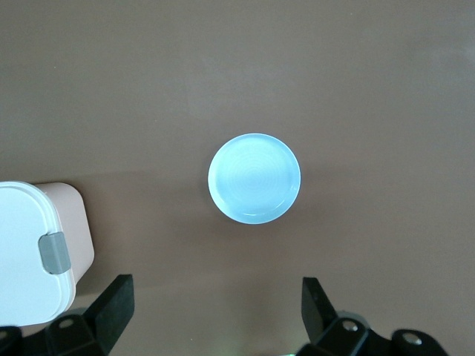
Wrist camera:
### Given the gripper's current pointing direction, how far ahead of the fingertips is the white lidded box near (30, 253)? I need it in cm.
27

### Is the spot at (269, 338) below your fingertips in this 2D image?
yes

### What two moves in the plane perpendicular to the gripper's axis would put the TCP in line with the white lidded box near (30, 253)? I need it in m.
left: 0.31, then down: 0.09

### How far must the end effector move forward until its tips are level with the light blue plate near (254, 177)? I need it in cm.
43

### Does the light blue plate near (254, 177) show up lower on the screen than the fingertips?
no

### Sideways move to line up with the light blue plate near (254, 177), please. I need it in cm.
right: 4

